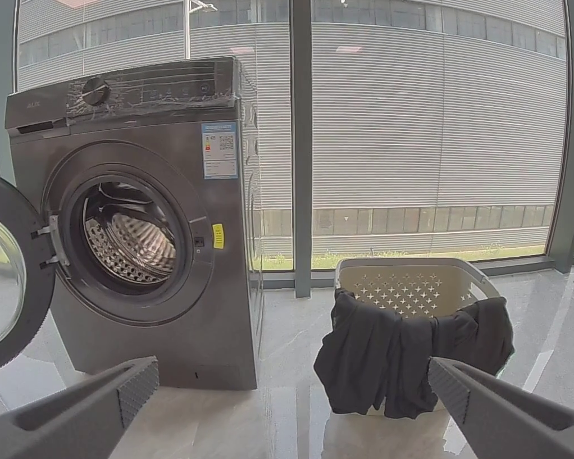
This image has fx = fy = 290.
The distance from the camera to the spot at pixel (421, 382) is 55 centimeters.
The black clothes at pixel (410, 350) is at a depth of 54 centimeters.
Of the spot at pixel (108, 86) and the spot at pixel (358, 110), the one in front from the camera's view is the spot at pixel (108, 86).
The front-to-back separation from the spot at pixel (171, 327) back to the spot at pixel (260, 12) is 32 centimeters.
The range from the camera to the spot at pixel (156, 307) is 66 centimeters.
